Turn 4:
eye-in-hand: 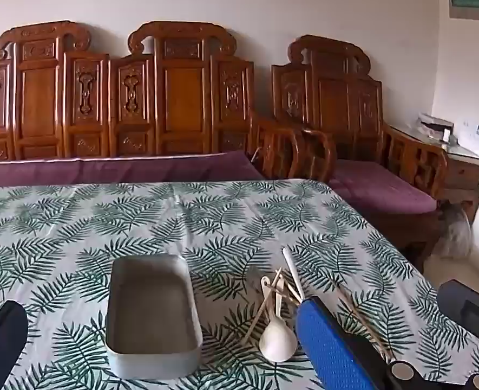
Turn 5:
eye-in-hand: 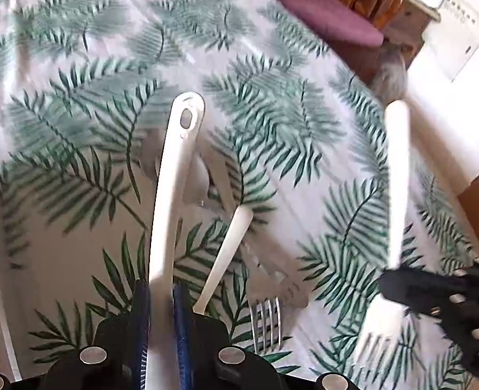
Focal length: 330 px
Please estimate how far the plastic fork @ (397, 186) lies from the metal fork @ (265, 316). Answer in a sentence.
As the crow flies, the plastic fork @ (397, 186) to the metal fork @ (265, 316) is 121 mm.
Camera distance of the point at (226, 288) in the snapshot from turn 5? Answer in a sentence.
Seen from the camera, the point at (226, 288) in the snapshot from turn 5 lies at a depth of 232 mm.
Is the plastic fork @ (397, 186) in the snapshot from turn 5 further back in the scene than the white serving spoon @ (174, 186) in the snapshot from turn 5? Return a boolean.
true
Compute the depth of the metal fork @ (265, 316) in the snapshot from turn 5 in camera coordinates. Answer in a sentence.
The depth at the metal fork @ (265, 316) in the snapshot from turn 5 is 219 mm.
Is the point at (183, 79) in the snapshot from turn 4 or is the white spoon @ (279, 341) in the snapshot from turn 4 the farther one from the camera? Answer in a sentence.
Between the point at (183, 79) in the snapshot from turn 4 and the white spoon @ (279, 341) in the snapshot from turn 4, the object deeper in the scene is the point at (183, 79) in the snapshot from turn 4.
